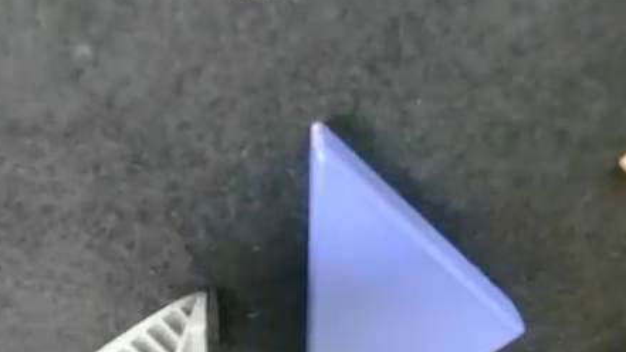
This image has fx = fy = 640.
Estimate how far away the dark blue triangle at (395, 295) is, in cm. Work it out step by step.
Real size ~ 3.2 cm
Endpoints: (307, 294), (507, 297)
Size in pixels = sqrt((507 - 307)**2 + (297 - 294)**2) = 200 px
Depth = focal length * real size / size in pixels = 640 * 3.2 / 200 = 10.2 cm
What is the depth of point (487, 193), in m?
0.10
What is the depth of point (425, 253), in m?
0.10
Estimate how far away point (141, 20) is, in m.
0.09
